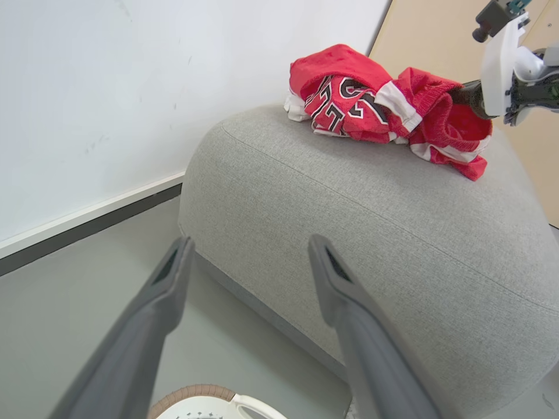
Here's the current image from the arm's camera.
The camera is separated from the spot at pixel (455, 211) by 14in.
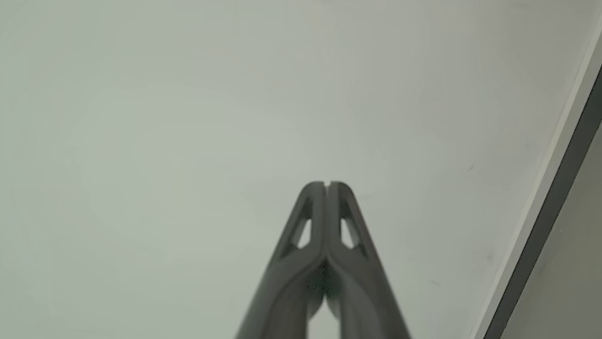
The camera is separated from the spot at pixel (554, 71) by 24in.
